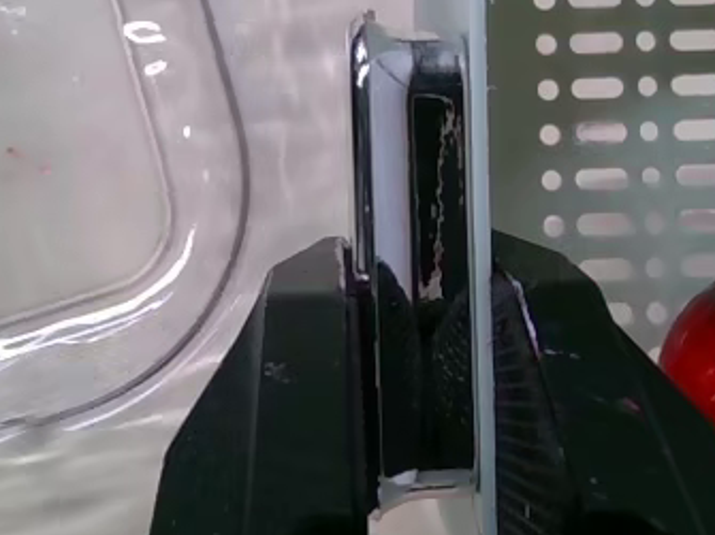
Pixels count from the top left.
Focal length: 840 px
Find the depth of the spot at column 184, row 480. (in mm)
64 millimeters
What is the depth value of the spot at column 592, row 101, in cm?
13.0 centimeters
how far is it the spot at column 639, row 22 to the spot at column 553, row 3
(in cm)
1.5 centimeters
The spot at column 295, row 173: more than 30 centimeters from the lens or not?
nope
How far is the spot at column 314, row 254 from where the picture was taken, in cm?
8.4 centimeters
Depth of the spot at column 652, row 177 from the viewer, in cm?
13.2 centimeters
